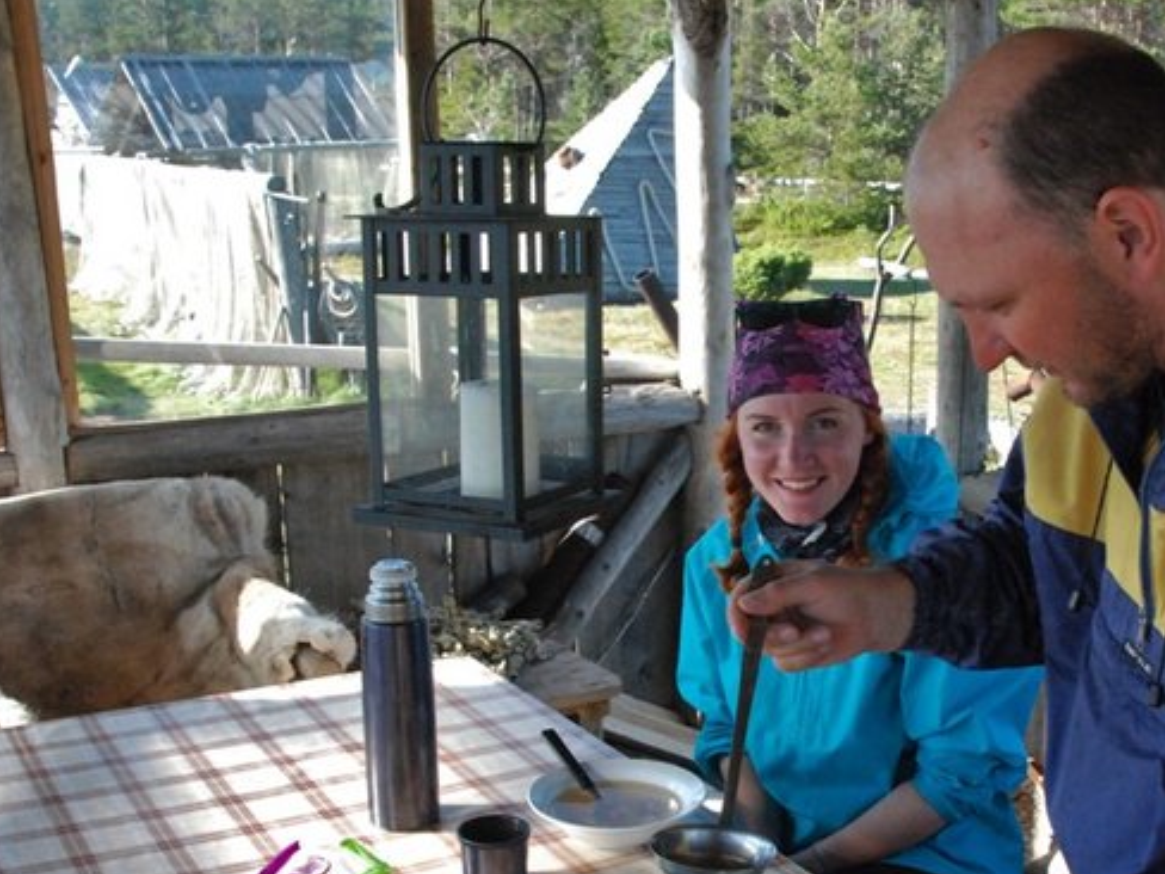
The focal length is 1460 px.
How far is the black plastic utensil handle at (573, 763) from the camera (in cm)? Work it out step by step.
Edge pixels: (547, 727), (597, 799)
True size parallel to the image plane ≈ 11.6 cm
Size in pixels = √((597 − 547)² + (799 − 727)²) = 88 px
Distance = focal length × true size / size in pixels = 1460 × 11.6 / 88 = 192.5 cm
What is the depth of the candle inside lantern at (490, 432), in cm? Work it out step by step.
Edge pixels: (498, 382), (498, 499)
True size parallel to the image plane ≈ 14.9 cm
Size in pixels = 499 − 382 = 117 px
Distance = focal length × true size / size in pixels = 1460 × 14.9 / 117 = 185.9 cm
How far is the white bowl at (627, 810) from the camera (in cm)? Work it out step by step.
Edge pixels: (539, 820), (706, 786)
True size parallel to the image plane ≈ 22.2 cm
Size in pixels = √((706 − 539)² + (820 − 786)²) = 170 px
Distance = focal length × true size / size in pixels = 1460 × 22.2 / 170 = 190.7 cm
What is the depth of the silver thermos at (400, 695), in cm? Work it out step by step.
Edge pixels: (391, 558), (405, 832)
True size parallel to the image plane ≈ 34.0 cm
Size in pixels = √((405 − 391)² + (832 − 558)²) = 274 px
Distance = focal length × true size / size in pixels = 1460 × 34.0 / 274 = 181.2 cm
